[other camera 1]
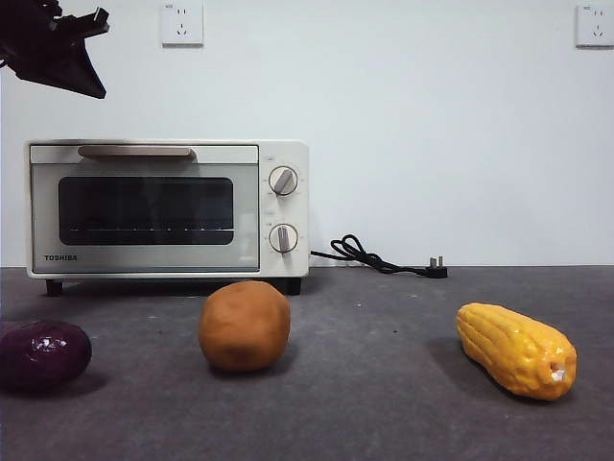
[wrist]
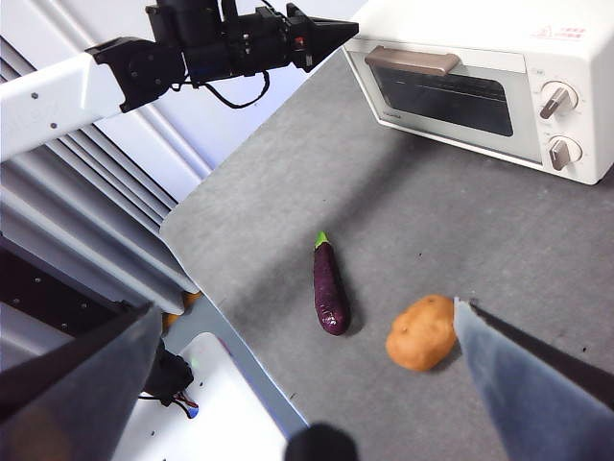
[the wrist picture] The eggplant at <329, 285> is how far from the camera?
About 0.580 metres from the camera.
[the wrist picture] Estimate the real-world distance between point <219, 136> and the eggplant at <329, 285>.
My estimate is 1.173 metres.
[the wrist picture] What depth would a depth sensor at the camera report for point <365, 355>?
It's 0.095 metres away.
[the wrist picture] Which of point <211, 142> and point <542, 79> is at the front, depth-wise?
Point <542, 79> is the nearer one.
